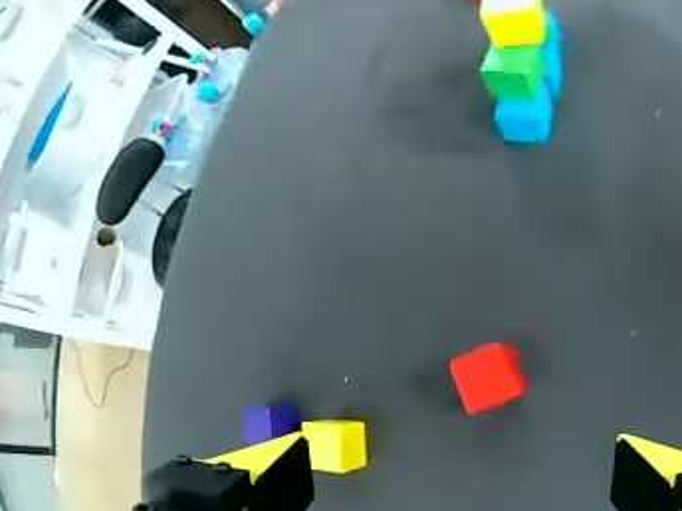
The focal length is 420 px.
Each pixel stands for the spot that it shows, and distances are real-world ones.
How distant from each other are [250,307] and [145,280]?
129.7 cm

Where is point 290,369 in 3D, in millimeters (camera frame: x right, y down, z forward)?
(-41, 85, 310)

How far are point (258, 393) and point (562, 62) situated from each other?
34.7 cm

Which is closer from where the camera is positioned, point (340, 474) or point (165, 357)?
point (340, 474)

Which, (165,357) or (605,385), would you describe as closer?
(605,385)

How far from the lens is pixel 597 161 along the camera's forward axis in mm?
223

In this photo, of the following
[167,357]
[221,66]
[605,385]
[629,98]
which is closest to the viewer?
[605,385]

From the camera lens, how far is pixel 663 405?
0.533 ft

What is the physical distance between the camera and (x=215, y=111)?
4.007 feet

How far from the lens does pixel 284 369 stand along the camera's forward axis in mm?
314

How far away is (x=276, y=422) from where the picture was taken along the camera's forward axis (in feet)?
0.909

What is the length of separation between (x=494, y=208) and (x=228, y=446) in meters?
0.289

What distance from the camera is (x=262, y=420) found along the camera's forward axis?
27.5 centimetres

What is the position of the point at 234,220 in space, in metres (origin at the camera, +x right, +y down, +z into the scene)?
(-0.105, -0.034, 0.399)

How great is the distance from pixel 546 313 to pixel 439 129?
159mm

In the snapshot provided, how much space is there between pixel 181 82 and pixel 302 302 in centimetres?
154.7

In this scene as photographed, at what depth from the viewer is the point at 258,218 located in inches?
14.95

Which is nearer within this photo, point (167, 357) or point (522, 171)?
point (522, 171)

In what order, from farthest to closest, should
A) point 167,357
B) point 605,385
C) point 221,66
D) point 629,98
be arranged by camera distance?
1. point 221,66
2. point 167,357
3. point 629,98
4. point 605,385

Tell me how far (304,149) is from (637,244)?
0.285m

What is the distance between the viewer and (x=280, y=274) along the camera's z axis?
0.343 metres

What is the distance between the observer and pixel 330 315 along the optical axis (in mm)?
302

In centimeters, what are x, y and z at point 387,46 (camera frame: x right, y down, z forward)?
(3.3, -19.9, 36.3)
